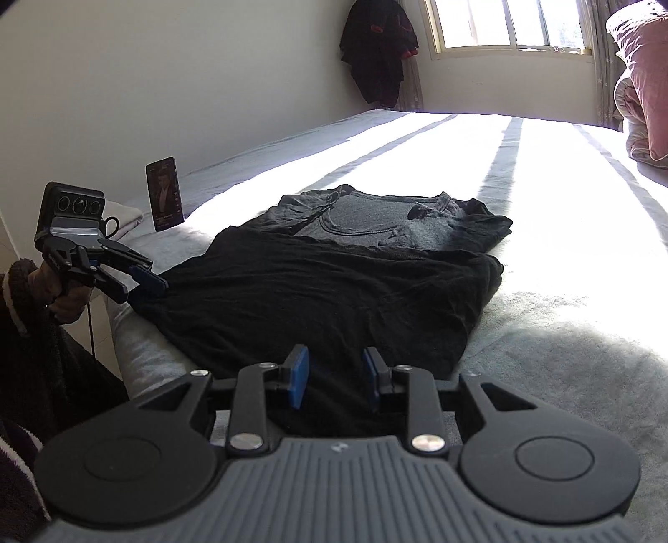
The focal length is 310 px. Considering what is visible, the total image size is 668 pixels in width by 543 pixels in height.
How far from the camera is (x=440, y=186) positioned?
48.4cm

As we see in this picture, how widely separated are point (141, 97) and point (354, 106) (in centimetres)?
177.4

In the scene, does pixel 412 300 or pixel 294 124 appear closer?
pixel 412 300

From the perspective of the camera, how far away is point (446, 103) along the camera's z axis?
2.336m

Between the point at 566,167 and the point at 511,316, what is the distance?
51.6 centimetres

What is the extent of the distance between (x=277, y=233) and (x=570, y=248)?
14.74 inches

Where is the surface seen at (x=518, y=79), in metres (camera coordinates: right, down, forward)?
(1.451, -1.585, 1.799)

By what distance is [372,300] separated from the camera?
0.261m

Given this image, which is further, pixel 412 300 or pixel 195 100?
pixel 195 100

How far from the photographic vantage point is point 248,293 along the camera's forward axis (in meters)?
0.309

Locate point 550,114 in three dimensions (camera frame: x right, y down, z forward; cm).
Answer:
(167.8, -128.7, 177.1)

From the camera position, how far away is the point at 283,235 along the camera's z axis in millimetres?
408

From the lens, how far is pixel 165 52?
50.05 inches

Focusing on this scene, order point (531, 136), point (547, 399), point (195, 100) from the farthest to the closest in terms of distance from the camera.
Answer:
point (195, 100) > point (531, 136) > point (547, 399)

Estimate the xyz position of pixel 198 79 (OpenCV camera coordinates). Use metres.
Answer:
(-0.853, -1.214, 1.485)

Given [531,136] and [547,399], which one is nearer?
[547,399]

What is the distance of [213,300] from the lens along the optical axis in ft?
1.021

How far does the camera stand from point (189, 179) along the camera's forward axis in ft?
3.409

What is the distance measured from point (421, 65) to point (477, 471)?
120.36 inches

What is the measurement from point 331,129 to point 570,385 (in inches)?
60.13

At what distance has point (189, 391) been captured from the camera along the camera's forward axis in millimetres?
75

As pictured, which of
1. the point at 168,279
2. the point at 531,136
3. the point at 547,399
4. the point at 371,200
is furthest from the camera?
the point at 531,136

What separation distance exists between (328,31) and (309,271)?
2700mm
